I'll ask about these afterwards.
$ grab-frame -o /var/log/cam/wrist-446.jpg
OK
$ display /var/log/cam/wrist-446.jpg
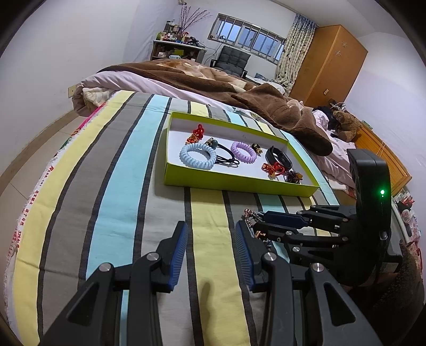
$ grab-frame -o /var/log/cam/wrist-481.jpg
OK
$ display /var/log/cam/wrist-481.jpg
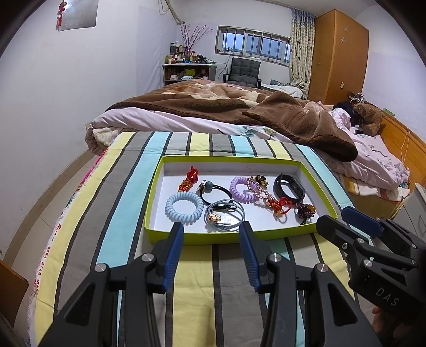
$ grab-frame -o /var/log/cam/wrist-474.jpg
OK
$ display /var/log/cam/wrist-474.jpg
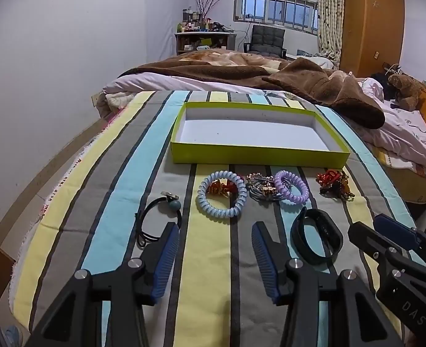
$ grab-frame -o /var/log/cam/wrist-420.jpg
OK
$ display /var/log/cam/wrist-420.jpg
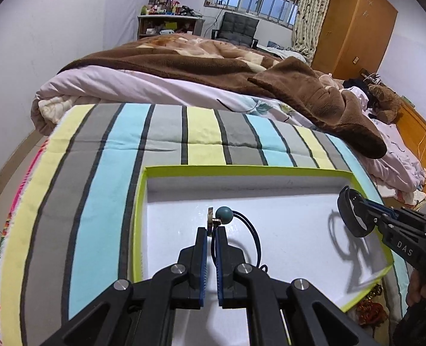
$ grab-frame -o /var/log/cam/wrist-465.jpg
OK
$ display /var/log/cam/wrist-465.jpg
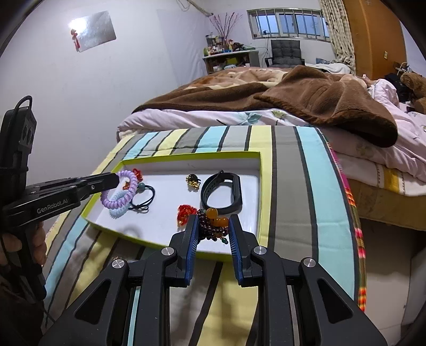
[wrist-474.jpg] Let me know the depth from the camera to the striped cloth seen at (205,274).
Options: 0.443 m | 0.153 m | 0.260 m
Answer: 0.153 m
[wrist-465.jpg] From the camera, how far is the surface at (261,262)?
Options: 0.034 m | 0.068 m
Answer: 0.068 m
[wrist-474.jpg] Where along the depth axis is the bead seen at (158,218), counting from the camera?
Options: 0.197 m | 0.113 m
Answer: 0.197 m
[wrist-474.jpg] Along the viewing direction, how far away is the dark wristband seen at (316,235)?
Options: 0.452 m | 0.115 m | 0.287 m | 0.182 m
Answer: 0.182 m
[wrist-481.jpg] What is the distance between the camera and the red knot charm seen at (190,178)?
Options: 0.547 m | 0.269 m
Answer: 0.269 m
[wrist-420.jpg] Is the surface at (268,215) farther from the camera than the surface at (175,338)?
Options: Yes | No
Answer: Yes
